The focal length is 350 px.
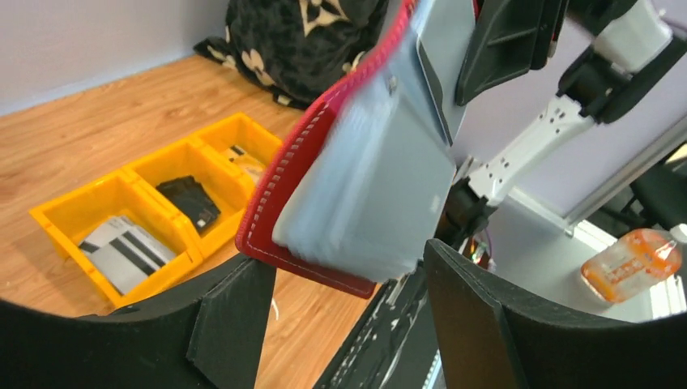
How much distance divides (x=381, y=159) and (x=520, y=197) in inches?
33.67

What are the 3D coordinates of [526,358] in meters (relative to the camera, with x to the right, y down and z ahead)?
(0.031, 0.028, 0.060)

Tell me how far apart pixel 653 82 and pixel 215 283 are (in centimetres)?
58.2

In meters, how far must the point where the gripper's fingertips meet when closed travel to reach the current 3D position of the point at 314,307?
0.424

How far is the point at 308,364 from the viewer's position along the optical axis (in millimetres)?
485

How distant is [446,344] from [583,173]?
85.5 centimetres

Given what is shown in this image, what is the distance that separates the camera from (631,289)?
673 millimetres

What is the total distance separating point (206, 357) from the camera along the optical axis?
79 mm

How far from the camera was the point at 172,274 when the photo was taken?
47.7 centimetres

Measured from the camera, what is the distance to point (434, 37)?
133 millimetres

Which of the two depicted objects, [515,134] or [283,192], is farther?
[515,134]

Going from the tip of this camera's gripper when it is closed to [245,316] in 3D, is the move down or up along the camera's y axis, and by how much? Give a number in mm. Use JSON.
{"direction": "down", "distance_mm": 18}

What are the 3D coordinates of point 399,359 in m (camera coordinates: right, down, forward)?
(0.075, 0.243, 0.524)

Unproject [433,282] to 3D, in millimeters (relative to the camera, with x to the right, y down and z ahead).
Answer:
(30, 30, 126)

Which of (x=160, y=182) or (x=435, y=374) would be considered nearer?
(x=435, y=374)

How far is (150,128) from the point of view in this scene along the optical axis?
0.682 m

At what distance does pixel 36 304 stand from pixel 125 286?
0.103 m

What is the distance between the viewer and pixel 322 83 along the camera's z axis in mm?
809

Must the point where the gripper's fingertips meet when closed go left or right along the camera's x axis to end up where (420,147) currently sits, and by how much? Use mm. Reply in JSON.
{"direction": "right", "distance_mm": 31}

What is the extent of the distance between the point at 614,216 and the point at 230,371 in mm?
2822

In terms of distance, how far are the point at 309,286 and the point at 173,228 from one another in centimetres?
22.0

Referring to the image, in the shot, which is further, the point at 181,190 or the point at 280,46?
the point at 280,46

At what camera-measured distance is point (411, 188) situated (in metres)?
0.152

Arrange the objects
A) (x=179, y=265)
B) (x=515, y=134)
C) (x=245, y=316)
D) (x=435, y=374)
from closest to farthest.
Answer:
(x=245, y=316) → (x=179, y=265) → (x=435, y=374) → (x=515, y=134)

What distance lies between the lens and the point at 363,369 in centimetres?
50.1

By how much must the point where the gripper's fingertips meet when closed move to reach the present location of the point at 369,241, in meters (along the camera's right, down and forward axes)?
(0.008, -0.002, -0.017)

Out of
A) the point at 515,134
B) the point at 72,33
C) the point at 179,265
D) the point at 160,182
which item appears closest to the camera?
the point at 179,265
